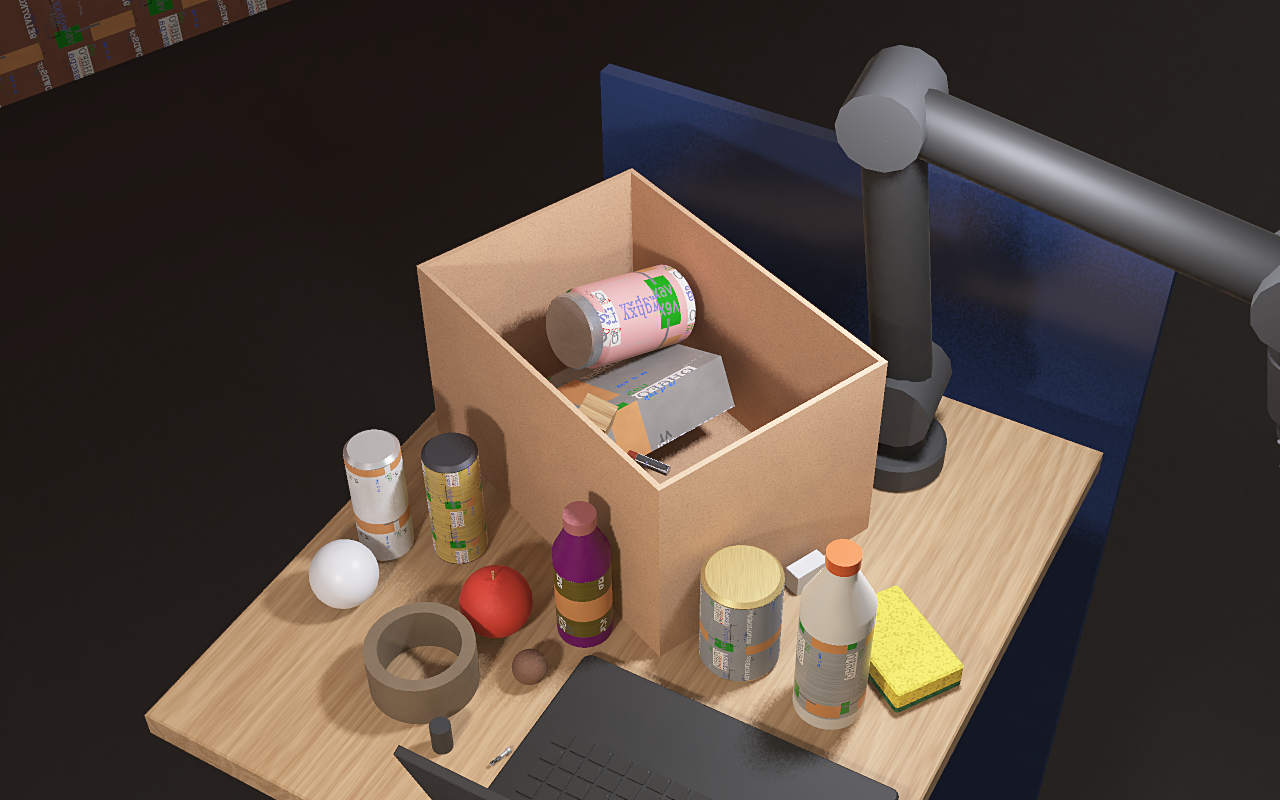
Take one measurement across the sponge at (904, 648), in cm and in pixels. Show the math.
True span ≈ 7.7 cm
Edge pixels: (868, 677), (932, 627)
Span in the image = √((932 - 868)² + (677 - 627)²) = 81 px
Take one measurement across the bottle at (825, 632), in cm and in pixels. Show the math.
True span ≈ 6.2 cm
Edge pixels: (798, 629), (872, 638)
Span in the image = √((872 - 798)² + (638 - 629)²) = 75 px
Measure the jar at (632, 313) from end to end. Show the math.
True span ≈ 15.3 cm
Edge pixels: (548, 338), (693, 296)
Span in the image = √((693 - 548)² + (338 - 296)²) = 151 px
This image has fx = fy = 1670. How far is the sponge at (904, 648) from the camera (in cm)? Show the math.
Distance from the camera = focal length × true span / span in the image = 1670 × 7.7 / 81 = 158.8 cm
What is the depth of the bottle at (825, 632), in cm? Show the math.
Distance from the camera = focal length × true span / span in the image = 1670 × 6.2 / 75 = 138.1 cm
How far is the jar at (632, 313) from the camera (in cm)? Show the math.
Distance from the camera = focal length × true span / span in the image = 1670 × 15.3 / 151 = 169.2 cm
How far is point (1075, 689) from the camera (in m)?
2.600
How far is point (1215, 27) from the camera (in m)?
4.026
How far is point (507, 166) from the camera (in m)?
3.641
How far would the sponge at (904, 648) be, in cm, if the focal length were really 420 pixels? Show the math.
Distance from the camera = focal length × true span / span in the image = 420 × 7.7 / 81 = 39.9 cm
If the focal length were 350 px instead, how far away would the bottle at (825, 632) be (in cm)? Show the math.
Distance from the camera = focal length × true span / span in the image = 350 × 6.2 / 75 = 28.9 cm
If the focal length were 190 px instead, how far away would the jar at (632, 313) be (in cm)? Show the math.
Distance from the camera = focal length × true span / span in the image = 190 × 15.3 / 151 = 19.3 cm
